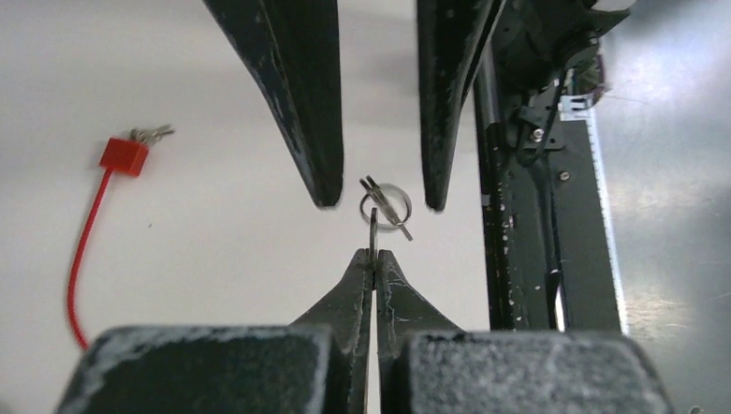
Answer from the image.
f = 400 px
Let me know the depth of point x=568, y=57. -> About 14.1 inches.
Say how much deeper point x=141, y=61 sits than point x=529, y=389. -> About 15.8 inches.
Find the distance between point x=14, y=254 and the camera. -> About 14.8 inches.
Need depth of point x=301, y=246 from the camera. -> About 15.8 inches.
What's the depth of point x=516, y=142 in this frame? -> About 17.4 inches.
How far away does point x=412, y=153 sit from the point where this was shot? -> About 17.3 inches.
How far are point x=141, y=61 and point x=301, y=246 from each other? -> About 10.3 inches.
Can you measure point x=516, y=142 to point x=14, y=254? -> About 19.9 inches.
